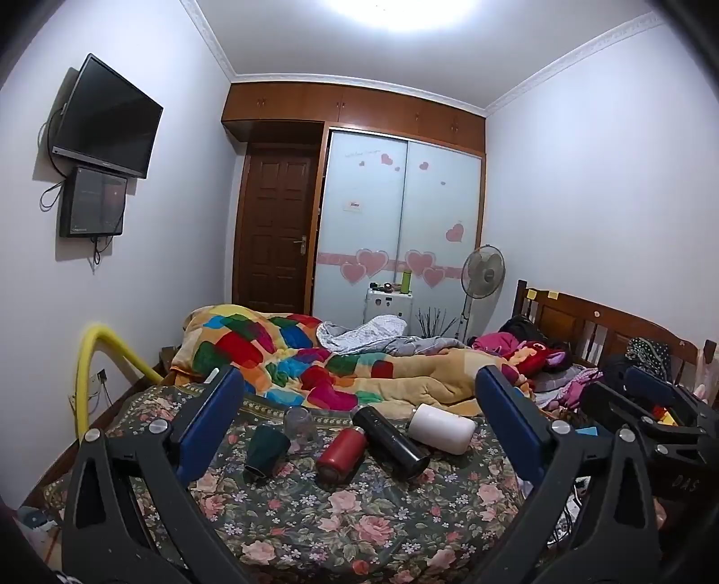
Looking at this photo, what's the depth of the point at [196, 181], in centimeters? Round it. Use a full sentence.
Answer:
The point at [196, 181] lies at roughly 183cm from the camera.
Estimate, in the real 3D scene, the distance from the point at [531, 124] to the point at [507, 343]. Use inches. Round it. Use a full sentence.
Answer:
From the point at [531, 124] to the point at [507, 343] it is 65in.
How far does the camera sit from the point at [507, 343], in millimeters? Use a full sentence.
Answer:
The estimated depth of the point at [507, 343] from the camera is 1453mm.
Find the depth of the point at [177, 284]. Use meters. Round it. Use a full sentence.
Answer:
The distance between the lens and the point at [177, 284] is 1.76m.
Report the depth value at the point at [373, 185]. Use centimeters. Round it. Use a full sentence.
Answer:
From where the picture was taken, the point at [373, 185] is about 228cm away.
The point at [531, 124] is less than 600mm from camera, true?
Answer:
nope
